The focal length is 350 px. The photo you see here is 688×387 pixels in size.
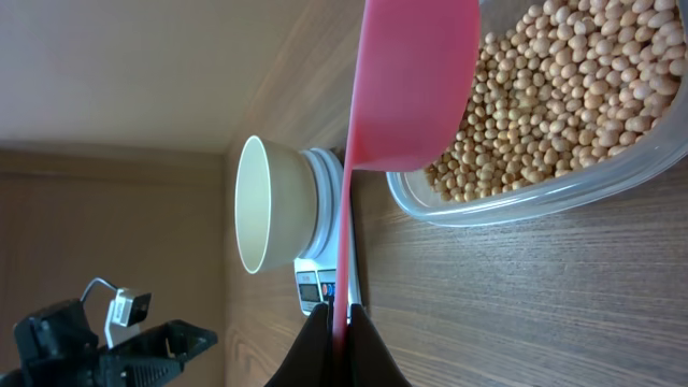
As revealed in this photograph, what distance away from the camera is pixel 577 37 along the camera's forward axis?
16.1 cm

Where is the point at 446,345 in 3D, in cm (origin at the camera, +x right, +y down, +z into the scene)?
(8.5, 12.2, 27.7)

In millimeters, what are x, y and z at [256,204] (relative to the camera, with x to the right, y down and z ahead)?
(-120, 17, 500)

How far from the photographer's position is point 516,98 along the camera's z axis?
19.1 centimetres

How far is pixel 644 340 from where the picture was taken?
0.166 metres

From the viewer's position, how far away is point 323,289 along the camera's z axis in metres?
0.434

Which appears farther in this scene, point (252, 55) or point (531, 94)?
point (252, 55)

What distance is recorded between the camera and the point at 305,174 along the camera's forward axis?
39.6 centimetres

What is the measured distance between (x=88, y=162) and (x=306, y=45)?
88.1cm

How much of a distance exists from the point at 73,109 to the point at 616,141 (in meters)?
1.019

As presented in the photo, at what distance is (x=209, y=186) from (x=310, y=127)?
765 mm

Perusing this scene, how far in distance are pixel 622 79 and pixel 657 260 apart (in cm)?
8.7

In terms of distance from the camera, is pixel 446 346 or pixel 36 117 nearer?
pixel 446 346

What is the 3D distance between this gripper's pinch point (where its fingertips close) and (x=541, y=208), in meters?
0.103

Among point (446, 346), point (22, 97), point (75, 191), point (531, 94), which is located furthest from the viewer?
point (75, 191)

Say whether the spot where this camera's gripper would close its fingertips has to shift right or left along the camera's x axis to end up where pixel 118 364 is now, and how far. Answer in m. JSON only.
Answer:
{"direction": "left", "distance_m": 0.259}

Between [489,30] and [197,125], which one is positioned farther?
[197,125]

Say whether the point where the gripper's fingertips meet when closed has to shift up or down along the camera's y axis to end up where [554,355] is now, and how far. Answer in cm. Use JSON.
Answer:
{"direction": "down", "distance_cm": 6.1}

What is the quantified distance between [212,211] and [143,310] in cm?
72.7

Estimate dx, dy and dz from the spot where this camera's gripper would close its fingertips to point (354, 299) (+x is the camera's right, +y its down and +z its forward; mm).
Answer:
(15, 81, 284)

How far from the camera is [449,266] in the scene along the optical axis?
277 millimetres

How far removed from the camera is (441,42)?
0.346ft

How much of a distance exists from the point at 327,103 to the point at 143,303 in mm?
369

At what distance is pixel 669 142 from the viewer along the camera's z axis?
0.108 metres

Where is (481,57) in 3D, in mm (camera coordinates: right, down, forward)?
(84, -81, 207)

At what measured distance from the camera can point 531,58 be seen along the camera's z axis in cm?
18.3

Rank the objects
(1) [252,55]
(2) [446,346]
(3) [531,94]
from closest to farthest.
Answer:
(3) [531,94] < (2) [446,346] < (1) [252,55]
